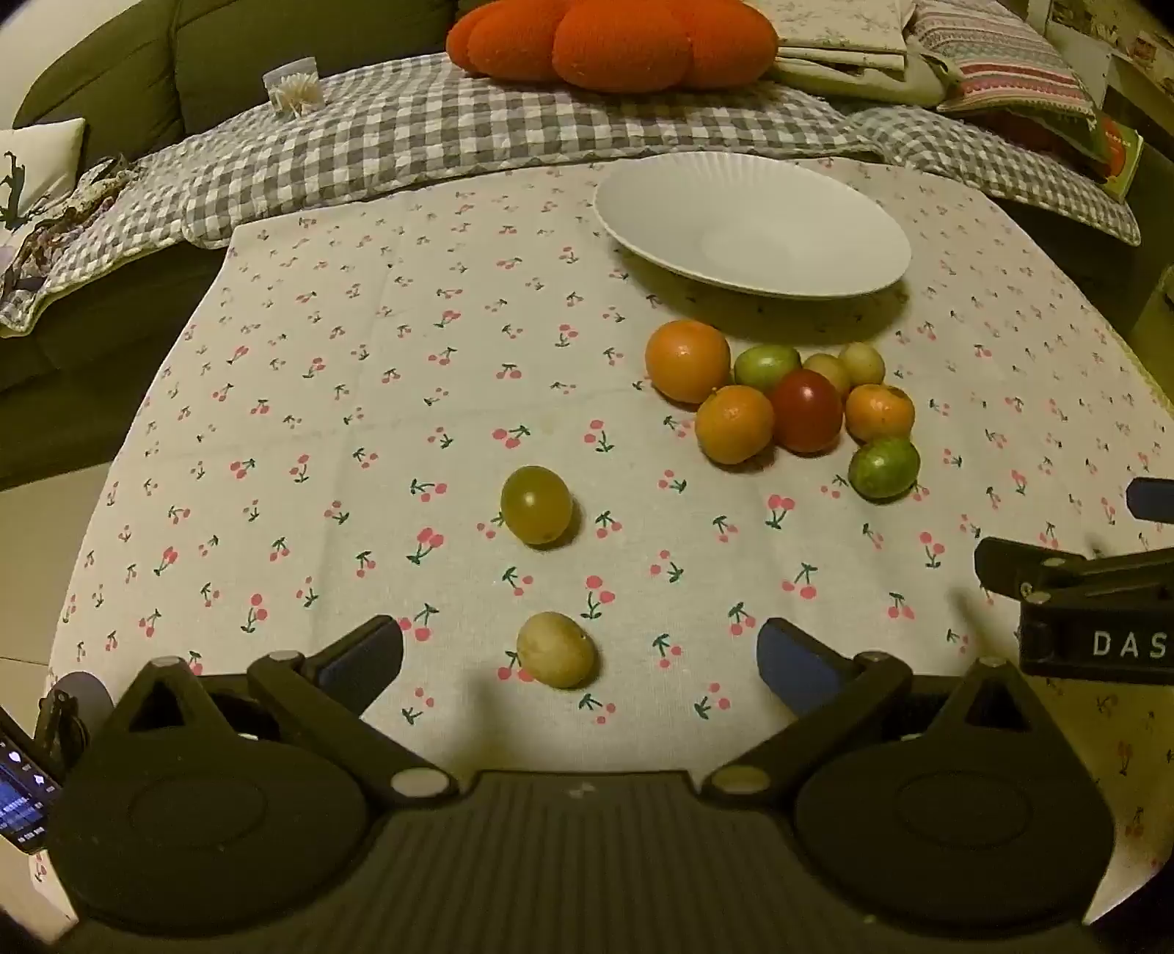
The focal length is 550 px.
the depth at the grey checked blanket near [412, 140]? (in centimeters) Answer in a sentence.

The grey checked blanket near [412, 140] has a depth from the camera of 41.3 cm.

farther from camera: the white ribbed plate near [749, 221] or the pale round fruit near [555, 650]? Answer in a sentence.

Between the white ribbed plate near [749, 221] and the pale round fruit near [555, 650], the object deeper in the scene is the white ribbed plate.

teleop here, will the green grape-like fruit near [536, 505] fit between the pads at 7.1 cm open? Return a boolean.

true

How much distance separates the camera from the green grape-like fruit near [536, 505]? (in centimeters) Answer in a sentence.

The estimated depth of the green grape-like fruit near [536, 505] from the camera is 21.2 cm.

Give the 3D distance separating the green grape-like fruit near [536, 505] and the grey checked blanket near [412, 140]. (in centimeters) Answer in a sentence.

The straight-line distance between the green grape-like fruit near [536, 505] and the grey checked blanket near [412, 140] is 41.1 cm.

